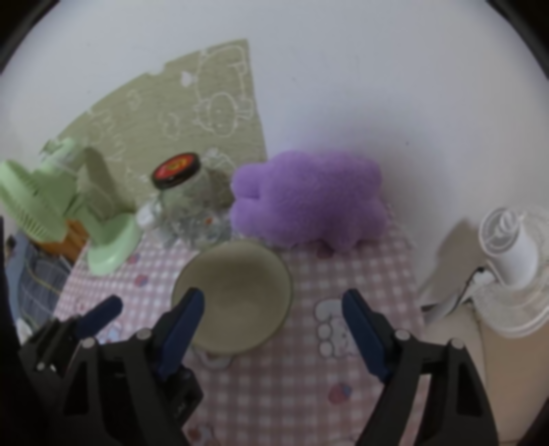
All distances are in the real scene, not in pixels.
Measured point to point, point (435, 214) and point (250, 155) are 0.398 meters apart.
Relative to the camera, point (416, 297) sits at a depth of 0.221 meters.
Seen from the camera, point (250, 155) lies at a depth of 0.317 meters.
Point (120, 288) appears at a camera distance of 0.299 meters.
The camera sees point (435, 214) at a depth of 0.358 meters.
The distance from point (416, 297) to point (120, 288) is 0.466 meters.
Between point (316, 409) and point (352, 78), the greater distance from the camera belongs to point (352, 78).
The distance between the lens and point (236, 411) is 0.170 meters.
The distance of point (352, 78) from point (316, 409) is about 0.396 meters.
